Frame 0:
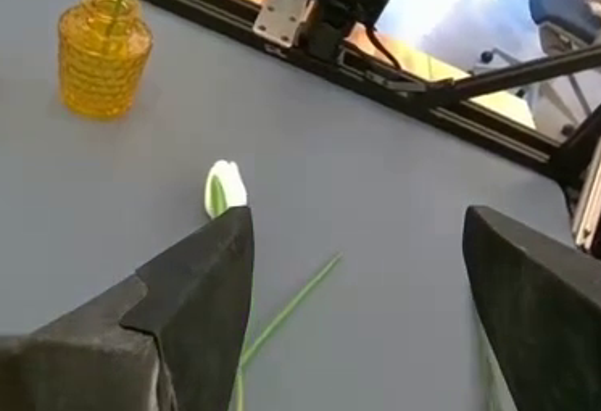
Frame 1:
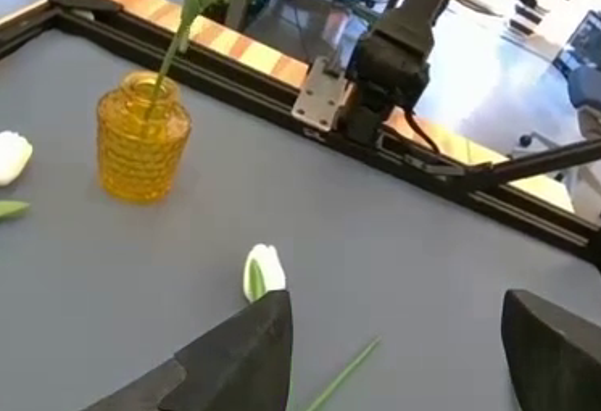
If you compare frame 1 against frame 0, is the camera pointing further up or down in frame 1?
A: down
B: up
B: up
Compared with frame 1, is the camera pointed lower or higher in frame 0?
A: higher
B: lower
B: lower
